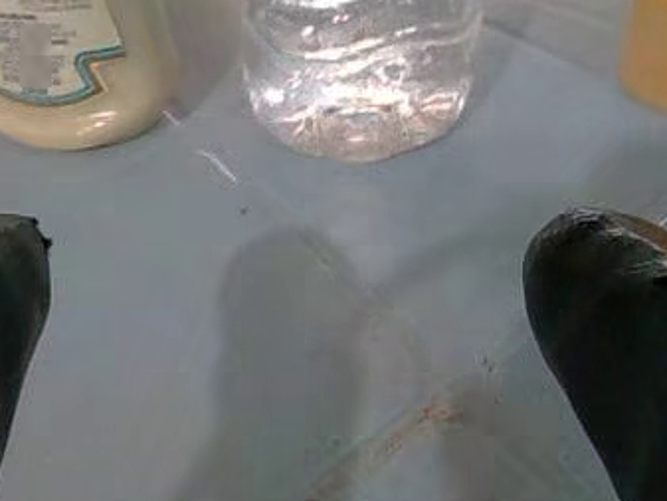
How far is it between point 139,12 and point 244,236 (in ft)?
0.219

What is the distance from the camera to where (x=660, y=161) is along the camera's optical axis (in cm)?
20.4

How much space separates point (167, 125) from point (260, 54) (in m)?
0.045

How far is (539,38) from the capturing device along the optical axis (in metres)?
0.255

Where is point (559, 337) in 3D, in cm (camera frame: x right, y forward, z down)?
(2.6, 9.8, 1.0)

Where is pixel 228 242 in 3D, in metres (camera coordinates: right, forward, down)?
(-0.025, 0.188, -0.002)

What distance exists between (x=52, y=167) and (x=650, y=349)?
174 millimetres

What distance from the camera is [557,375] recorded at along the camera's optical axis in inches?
4.03

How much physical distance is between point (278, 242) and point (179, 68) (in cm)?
9.3

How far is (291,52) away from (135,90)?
4.9 centimetres

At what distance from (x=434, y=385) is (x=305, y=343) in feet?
0.087

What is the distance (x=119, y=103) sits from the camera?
8.18 inches

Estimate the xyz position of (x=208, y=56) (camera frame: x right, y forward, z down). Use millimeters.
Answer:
(-41, 258, -63)

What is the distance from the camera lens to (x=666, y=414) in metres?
0.079

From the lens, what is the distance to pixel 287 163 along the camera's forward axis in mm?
209

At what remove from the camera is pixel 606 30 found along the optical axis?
0.258 m

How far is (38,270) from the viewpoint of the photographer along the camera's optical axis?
0.321 feet

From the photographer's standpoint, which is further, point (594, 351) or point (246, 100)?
point (246, 100)

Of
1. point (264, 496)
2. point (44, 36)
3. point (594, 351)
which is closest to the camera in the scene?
point (594, 351)

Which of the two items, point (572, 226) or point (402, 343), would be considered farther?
point (402, 343)

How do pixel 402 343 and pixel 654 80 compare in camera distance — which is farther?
pixel 654 80

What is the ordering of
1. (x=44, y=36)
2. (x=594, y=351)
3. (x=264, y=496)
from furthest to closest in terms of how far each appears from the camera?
(x=44, y=36), (x=264, y=496), (x=594, y=351)

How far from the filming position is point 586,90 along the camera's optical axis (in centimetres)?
23.1
